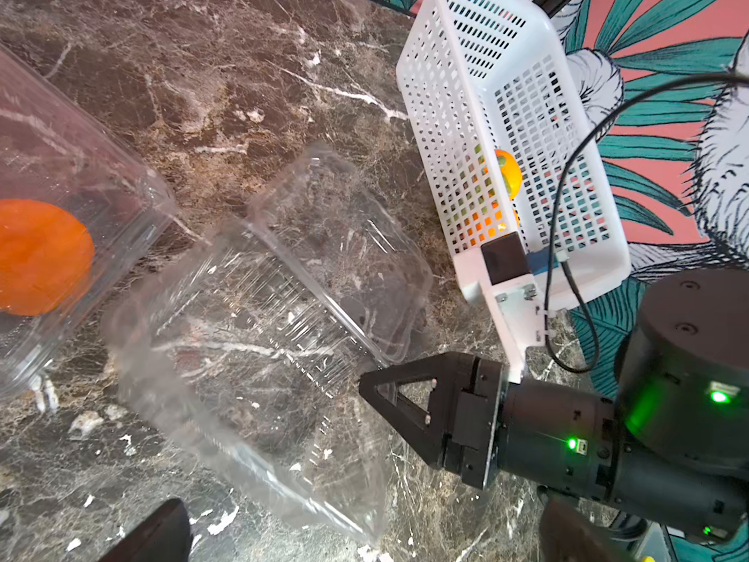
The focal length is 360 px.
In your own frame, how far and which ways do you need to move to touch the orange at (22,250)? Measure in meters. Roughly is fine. left 0.16, then up 0.03, then forward 0.10
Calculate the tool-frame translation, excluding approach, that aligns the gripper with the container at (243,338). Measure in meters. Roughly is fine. left 0.09, then down 0.05
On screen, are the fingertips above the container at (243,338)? no
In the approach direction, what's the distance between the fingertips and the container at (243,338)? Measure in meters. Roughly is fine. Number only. 0.17
